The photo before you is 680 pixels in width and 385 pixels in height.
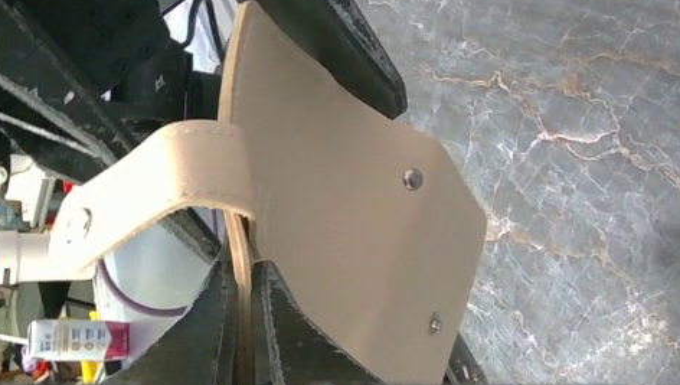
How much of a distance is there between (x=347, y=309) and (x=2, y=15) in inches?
4.47

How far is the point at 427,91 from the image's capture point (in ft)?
1.320

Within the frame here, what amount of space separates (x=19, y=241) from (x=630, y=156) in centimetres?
90.0

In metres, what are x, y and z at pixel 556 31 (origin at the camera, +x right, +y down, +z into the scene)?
(0.107, -0.081, 0.330)

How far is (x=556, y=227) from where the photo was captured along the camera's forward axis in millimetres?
319

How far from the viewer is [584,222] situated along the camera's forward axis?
0.308 m

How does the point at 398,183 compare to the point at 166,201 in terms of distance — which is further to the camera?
the point at 398,183

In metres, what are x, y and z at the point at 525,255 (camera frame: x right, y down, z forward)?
(0.092, 0.032, 0.332)

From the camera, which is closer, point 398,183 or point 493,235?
point 398,183

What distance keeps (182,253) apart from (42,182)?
33.78 inches

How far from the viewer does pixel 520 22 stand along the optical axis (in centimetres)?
34.9

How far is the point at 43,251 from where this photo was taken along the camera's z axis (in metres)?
0.944

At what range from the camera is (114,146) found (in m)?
0.137

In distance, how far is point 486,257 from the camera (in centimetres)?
35.2

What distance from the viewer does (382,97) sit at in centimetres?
16.7

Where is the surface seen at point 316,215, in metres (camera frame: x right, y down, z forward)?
(-0.007, 0.006, 0.167)

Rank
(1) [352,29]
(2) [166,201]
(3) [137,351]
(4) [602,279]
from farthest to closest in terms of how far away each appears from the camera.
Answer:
(3) [137,351]
(4) [602,279]
(1) [352,29]
(2) [166,201]

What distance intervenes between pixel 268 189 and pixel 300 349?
69mm

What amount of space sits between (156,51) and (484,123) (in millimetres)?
219

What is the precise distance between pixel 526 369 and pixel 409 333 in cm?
15.3

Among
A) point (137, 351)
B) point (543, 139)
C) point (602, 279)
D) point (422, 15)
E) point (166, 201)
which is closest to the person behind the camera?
point (166, 201)

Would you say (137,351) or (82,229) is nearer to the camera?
(82,229)

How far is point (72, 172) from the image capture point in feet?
0.579
